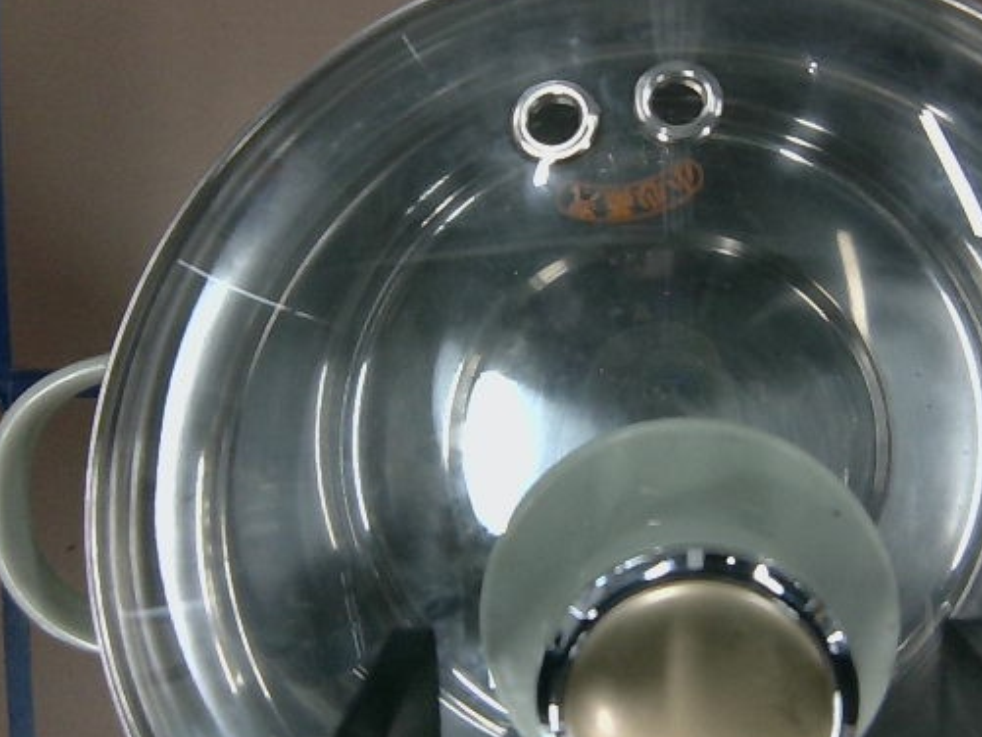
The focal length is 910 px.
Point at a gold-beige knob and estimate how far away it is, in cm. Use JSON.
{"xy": [700, 685], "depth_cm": 12.0}
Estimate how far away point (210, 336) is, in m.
0.188
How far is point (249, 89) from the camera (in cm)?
30.8
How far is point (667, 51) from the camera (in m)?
0.197
